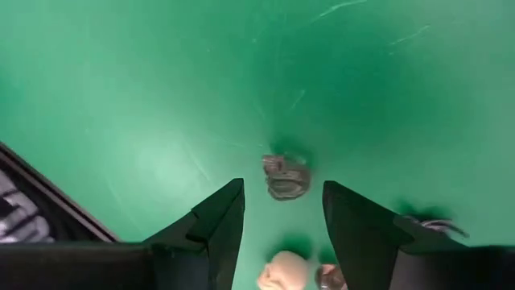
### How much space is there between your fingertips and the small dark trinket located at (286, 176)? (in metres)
0.007 m.

